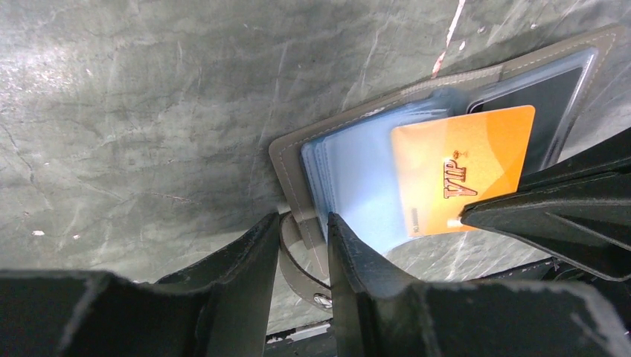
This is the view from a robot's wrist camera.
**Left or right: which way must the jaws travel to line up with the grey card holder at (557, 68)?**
Easy: right.

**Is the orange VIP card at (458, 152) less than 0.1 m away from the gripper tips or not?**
Yes

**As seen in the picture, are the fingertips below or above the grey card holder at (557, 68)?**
The fingertips appear below the grey card holder at (557, 68) in the picture.

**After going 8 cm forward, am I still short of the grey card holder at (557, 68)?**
No

